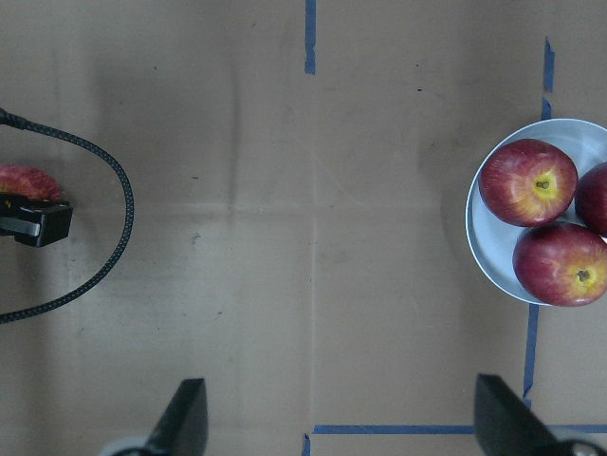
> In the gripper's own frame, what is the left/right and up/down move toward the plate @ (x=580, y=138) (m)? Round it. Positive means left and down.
(-0.26, -0.12)
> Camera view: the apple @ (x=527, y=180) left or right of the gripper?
right
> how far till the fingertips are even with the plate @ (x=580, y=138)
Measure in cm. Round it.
29
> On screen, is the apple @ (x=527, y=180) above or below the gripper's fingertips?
above
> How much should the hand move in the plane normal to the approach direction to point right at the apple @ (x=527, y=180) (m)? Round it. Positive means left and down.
(-0.18, -0.08)
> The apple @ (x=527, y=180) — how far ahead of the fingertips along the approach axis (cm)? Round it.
22
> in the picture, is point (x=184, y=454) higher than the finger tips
no
